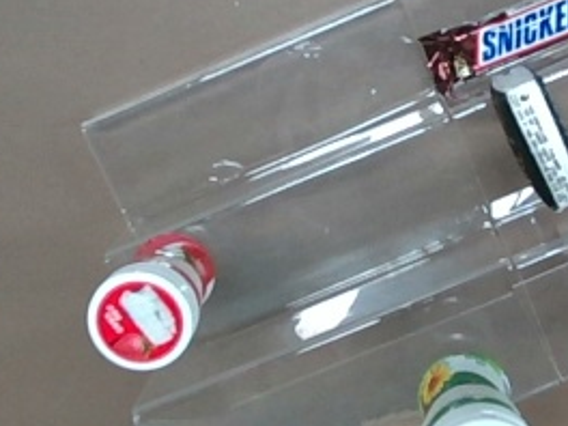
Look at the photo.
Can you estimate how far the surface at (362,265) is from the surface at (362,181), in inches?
2.3in.
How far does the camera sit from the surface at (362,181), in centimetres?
58.1cm.
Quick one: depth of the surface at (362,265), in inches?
23.4in.
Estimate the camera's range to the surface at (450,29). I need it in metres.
0.520m.
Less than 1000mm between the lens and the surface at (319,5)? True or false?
True.
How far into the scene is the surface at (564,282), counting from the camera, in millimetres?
442mm.
